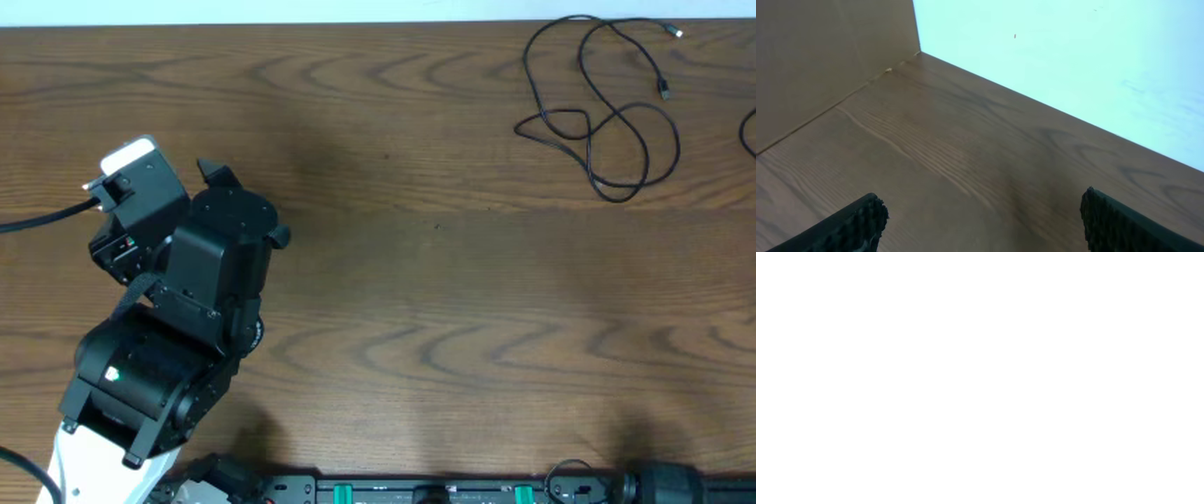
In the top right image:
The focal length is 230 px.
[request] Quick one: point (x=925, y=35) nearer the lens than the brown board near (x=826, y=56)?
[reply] No
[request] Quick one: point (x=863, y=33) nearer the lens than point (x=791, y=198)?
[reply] No
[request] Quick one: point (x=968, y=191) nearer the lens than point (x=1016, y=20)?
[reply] Yes
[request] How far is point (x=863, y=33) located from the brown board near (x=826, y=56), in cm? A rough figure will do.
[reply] Approx. 11 cm
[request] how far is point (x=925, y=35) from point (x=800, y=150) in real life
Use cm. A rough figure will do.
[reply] Approx. 49 cm
